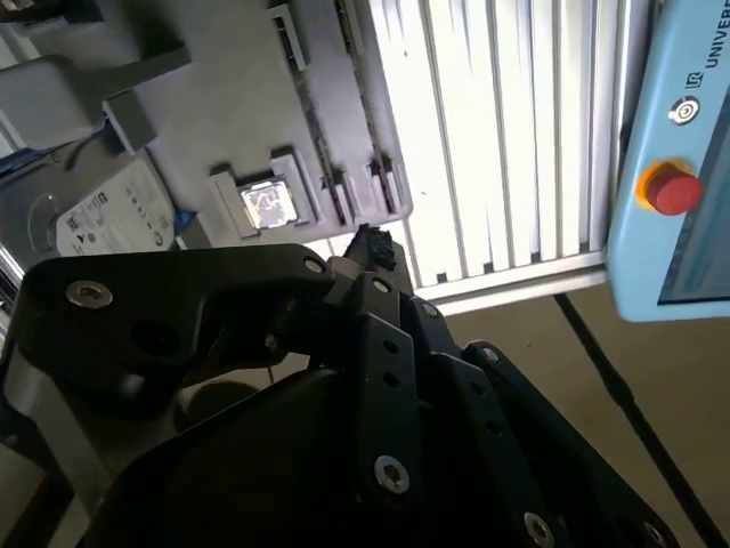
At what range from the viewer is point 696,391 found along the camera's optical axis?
142.9 centimetres

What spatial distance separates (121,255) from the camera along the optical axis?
0.081 m

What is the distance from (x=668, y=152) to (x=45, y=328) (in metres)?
0.348

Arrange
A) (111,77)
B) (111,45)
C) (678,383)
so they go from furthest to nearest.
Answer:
1. (678,383)
2. (111,45)
3. (111,77)

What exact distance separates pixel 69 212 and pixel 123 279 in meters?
0.193

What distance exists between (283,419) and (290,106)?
0.266 meters

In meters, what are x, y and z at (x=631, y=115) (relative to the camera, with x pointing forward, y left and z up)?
(0.312, -0.187, 0.110)

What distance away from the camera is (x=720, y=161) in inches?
11.82

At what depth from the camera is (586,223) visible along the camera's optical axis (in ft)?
1.193

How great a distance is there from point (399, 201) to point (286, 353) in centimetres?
23.3

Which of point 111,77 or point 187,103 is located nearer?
point 111,77

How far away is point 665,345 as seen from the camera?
1331mm

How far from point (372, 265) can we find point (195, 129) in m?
0.226

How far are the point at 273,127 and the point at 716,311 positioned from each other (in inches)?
14.77

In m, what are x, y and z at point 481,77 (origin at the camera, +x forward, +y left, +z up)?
(0.298, -0.078, 0.130)

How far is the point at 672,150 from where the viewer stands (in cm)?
29.2

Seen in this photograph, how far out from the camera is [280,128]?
12.09 inches

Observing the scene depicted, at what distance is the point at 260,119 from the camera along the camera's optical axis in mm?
304

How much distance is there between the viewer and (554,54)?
0.291m

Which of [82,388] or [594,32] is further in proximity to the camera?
[594,32]

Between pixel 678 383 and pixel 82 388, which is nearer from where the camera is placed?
pixel 82 388

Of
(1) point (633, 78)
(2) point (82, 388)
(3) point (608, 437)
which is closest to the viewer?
(2) point (82, 388)

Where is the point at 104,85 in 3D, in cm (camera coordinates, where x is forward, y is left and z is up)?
(18.7, 10.8, 7.9)
